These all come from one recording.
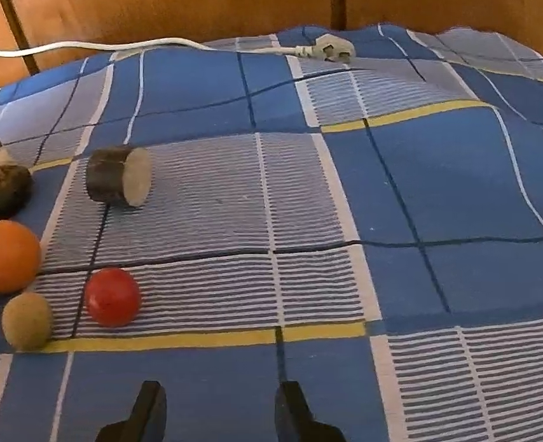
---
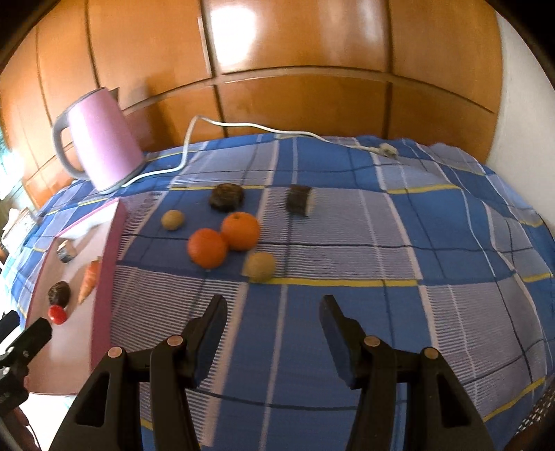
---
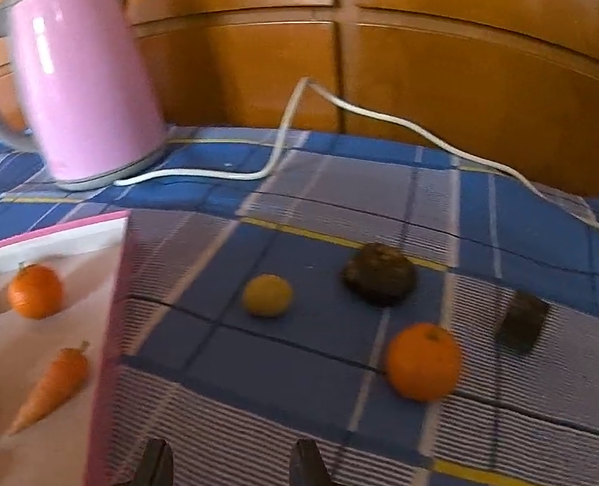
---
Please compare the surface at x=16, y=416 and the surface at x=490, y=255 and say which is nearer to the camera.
the surface at x=16, y=416
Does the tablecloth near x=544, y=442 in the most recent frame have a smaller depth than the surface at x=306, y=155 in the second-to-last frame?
yes
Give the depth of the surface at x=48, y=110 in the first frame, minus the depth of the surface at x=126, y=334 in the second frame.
17.4 centimetres
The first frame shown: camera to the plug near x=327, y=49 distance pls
around 32.9 centimetres
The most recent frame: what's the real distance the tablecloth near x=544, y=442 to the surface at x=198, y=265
around 25.2 centimetres
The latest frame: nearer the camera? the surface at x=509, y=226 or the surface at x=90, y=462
the surface at x=90, y=462
